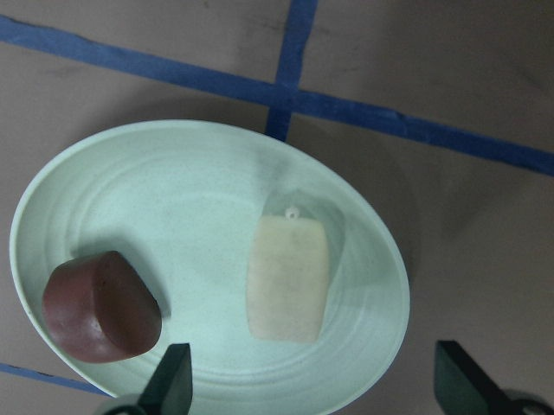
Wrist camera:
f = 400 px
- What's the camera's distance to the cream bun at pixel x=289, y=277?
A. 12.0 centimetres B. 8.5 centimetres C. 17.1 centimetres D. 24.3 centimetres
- C
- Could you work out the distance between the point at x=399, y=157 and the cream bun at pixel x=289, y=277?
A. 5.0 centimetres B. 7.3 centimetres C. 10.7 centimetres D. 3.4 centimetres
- B
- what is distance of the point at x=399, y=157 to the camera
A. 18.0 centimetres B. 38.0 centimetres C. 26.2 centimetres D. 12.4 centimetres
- A
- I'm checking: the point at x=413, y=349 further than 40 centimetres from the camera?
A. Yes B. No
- B
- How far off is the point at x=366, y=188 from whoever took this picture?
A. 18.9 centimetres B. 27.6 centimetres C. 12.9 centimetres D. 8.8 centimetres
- A
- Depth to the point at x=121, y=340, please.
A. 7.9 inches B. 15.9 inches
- A
